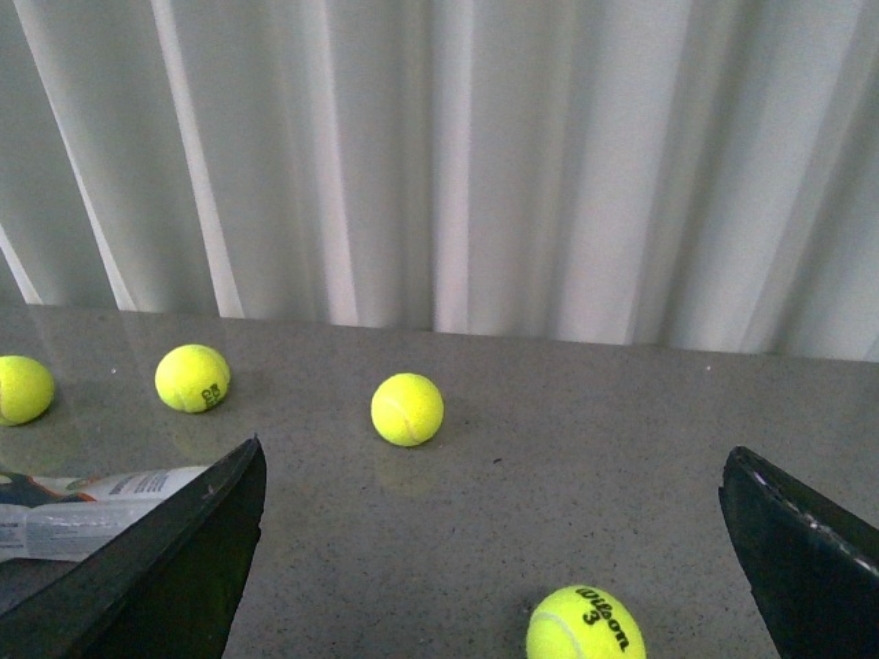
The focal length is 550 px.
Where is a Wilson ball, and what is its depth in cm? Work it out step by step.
Position in the image: (587, 625)
Endpoints: (530, 621), (635, 621)
Apparent size = 635 − 530 = 105 px
Actual size ≈ 6.0 cm
Depth = focal length × actual size / apparent size = 550 × 6.0 / 105 = 31.4 cm
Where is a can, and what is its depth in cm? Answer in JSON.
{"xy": [83, 507], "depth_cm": 36.9}
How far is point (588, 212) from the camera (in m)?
0.62
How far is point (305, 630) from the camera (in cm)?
36.2
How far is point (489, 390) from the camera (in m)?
0.60
